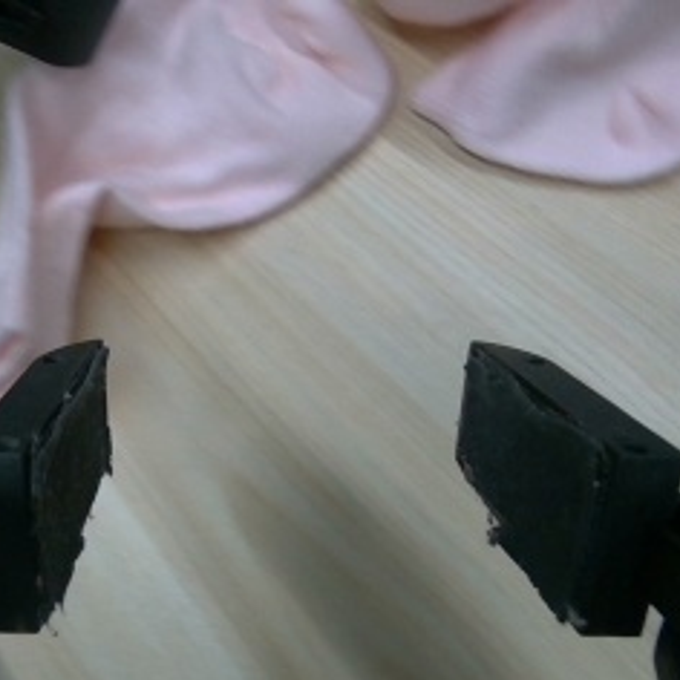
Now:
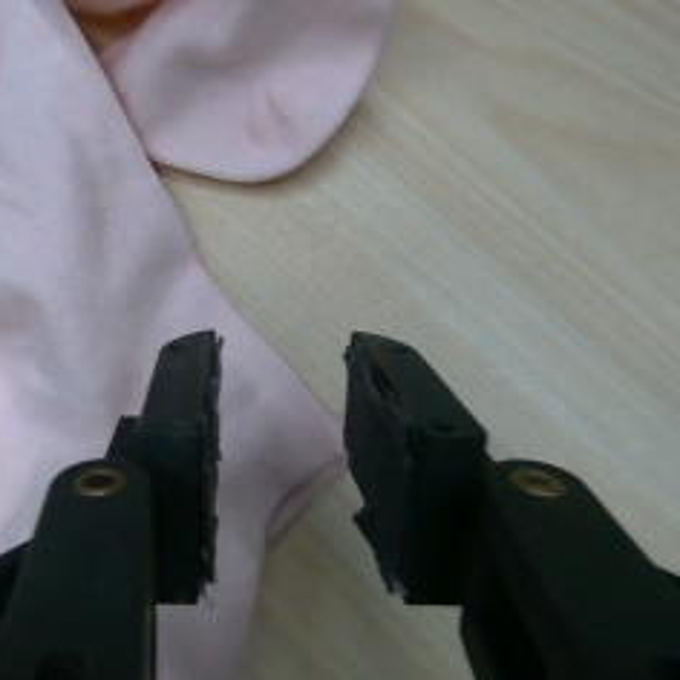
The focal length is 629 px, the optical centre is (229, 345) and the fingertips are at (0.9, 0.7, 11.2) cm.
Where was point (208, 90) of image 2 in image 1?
[566, 92]
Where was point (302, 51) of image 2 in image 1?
[679, 47]
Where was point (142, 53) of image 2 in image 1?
[504, 57]
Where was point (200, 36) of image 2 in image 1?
[573, 37]
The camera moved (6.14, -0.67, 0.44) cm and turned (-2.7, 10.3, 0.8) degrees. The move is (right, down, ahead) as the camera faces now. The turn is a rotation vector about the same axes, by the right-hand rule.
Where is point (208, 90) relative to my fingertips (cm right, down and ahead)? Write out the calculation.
In image 1: (566, 92)
Lens distortion: small
With the camera's turn undone = (566, 92) rotated by (2.7, -10.3, -0.8) degrees = (433, 74)
Disparity in x = 433 - 208 = 225 px
Pixels from centre = 433 - 229 = 204 px
Depth = (focal length × move right - pixels from centre × move ahead) / disparity = (629 × 6.14 - 204 × 0.44) / 225 = (3862.06 - 89.76) / 225 = 3772.3 / 225 = 16.8 cm
Right of the camera = (x - centre x) × depth / focal length = (208 - 229) × 16.8 / 629 = -0.6 cm
Down from the camera = (y - centre y) × depth / focal length = (90 - 345) × 16.8 / 629 = -6.8 cm
Offset = (right, down, depth) - fingertips = (-0.6, -6.8, 16.8) - (0.9, 0.7, 11.2) = (-1.5, -7.5, 5.6) cm
Between the fingers? no
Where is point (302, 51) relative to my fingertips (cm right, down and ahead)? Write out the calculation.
In image 1: (679, 47)
Lens distortion: small
With the camera's turn undone = (679, 47) rotated by (2.7, -10.3, -0.8) degrees = (530, 37)
Disparity in x = 530 - 302 = 228 px
Pixels from centre = 530 - 229 = 301 px
Depth = (focal length × move right - pixels from centre × move ahead) / disparity = (629 × 6.14 - 301 × 0.44) / 228 = (3862.06 - 132.44) / 228 = 3729.62 / 228 = 16.4 cm
Right of the camera = (x - centre x) × depth / focal length = (302 - 229) × 16.4 / 629 = 1.9 cm
Down from the camera = (y - centre y) × depth / focal length = (51 - 345) × 16.4 / 629 = -7.7 cm
Offset = (right, down, depth) - fingertips = (1.9, -7.7, 16.4) - (0.9, 0.7, 11.2) = (1.0, -8.4, 5.2) cm
Between the fingers? no
